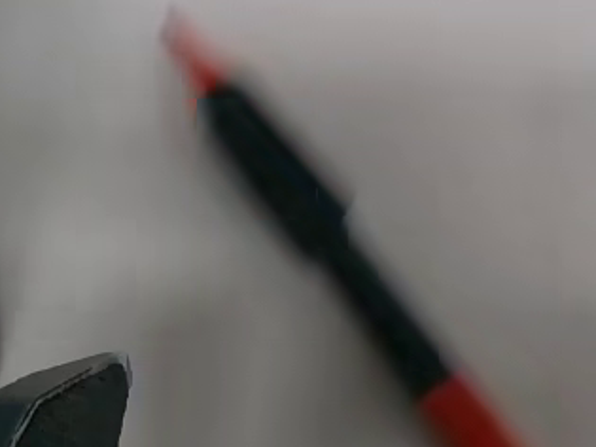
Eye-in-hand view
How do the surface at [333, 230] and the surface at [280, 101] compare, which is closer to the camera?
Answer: the surface at [333, 230]
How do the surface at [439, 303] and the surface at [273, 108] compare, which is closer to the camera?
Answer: the surface at [439, 303]
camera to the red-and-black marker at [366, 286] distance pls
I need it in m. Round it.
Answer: about 0.14 meters
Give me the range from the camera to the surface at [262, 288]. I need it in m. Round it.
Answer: about 0.15 meters
